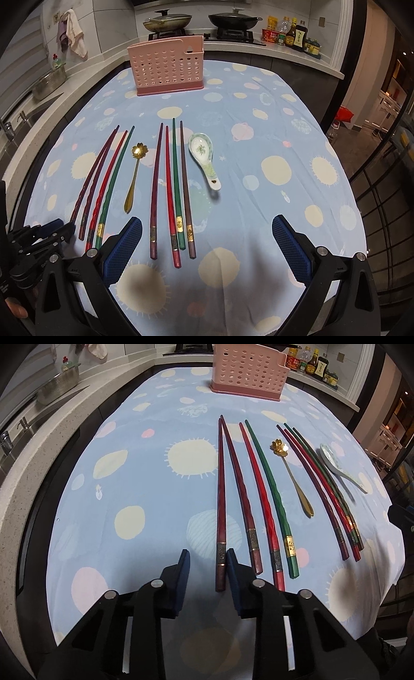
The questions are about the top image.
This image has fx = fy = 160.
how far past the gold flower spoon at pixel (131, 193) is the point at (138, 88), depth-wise ~6 inches
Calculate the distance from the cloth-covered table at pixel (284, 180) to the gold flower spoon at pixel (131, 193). ~9 inches
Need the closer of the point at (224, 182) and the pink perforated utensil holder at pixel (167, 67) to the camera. the point at (224, 182)
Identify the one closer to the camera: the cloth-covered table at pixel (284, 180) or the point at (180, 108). the cloth-covered table at pixel (284, 180)
